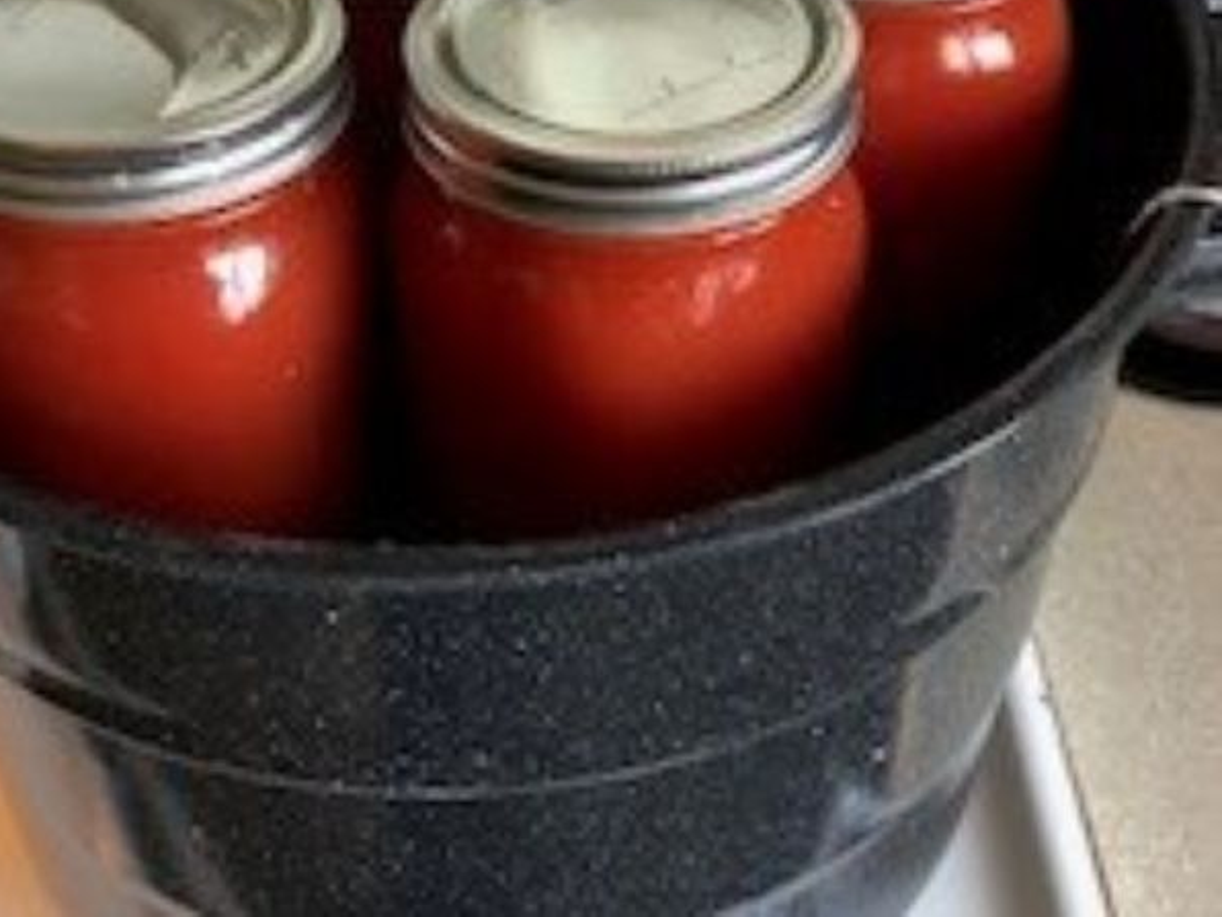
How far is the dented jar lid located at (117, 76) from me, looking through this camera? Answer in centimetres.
roughly 76.2 cm
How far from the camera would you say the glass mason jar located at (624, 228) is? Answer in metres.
roughly 0.728 m
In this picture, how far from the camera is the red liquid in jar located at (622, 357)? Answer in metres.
roughly 0.748 m
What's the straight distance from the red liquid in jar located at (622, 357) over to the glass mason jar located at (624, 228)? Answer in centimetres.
roughly 3.3 cm
